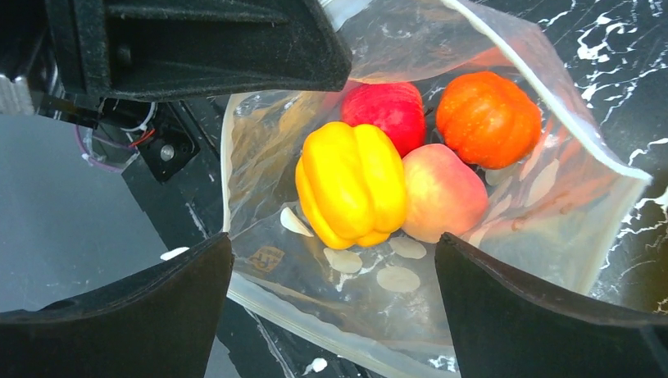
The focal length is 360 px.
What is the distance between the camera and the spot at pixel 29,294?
50.4 cm from the camera.
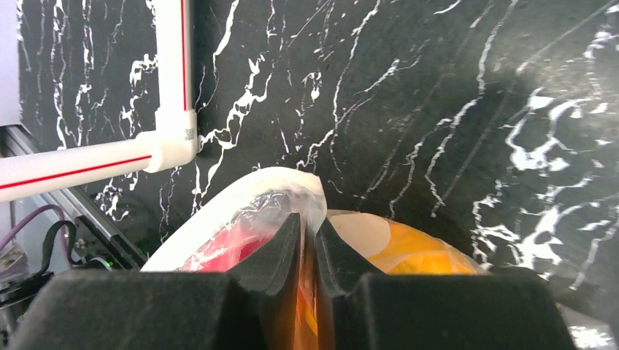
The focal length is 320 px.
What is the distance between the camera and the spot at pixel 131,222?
38.6 cm from the camera.
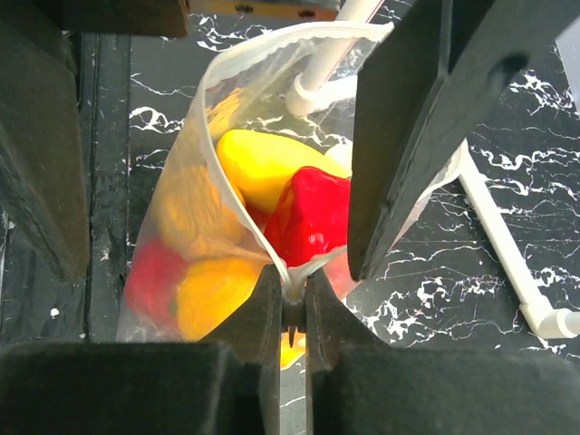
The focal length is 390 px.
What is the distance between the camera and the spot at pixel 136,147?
39.0 cm from the camera.
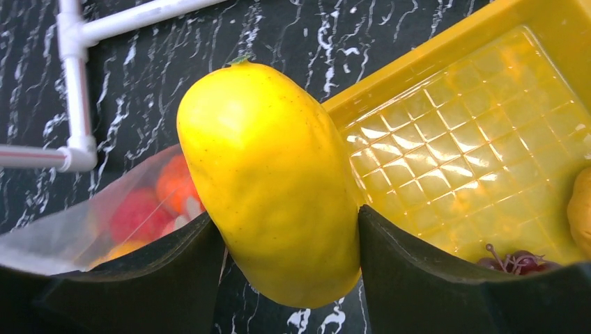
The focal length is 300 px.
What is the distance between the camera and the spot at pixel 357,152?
33.5 cm from the camera.
